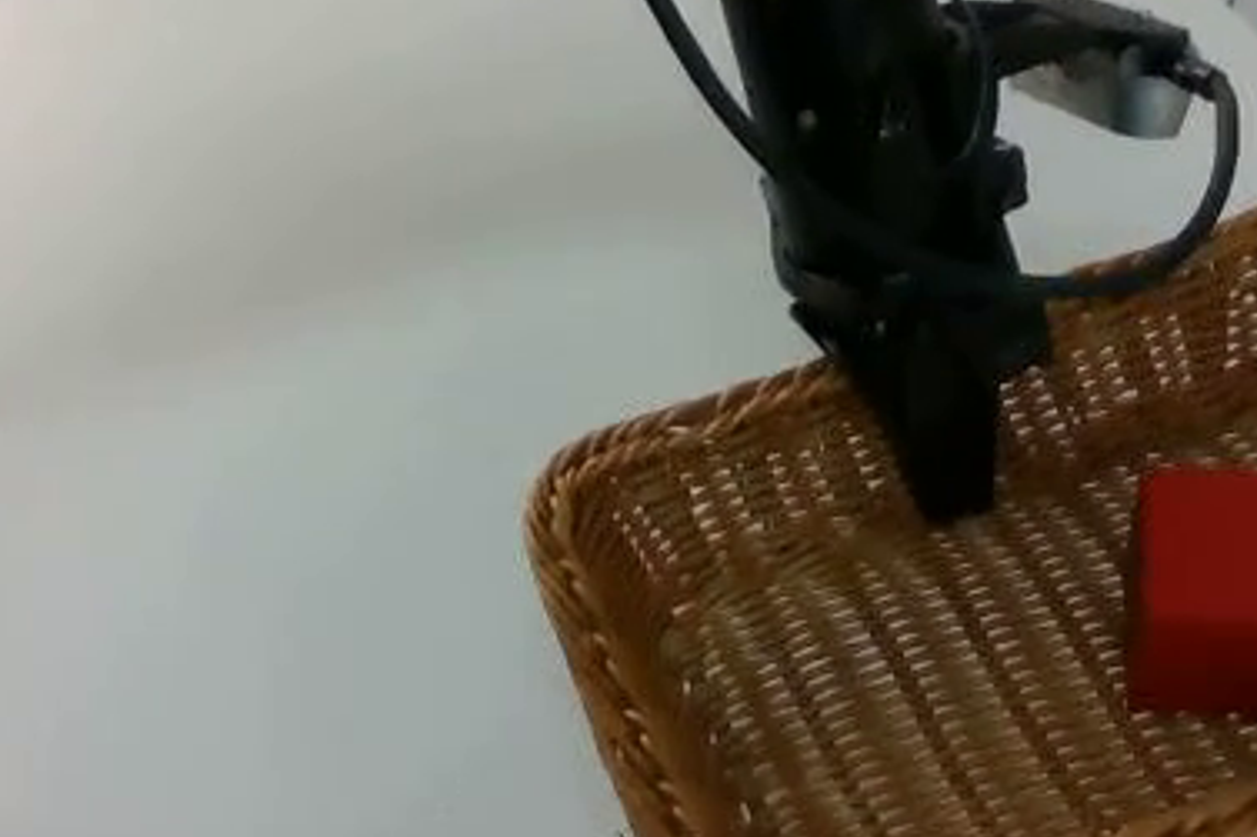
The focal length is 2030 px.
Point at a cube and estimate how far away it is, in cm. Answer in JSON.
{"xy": [1238, 588], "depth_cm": 59.2}
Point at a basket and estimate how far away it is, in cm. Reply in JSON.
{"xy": [705, 728], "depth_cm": 62.6}
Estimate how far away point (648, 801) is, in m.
0.542
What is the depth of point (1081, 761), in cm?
61.4
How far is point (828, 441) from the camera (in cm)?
64.7
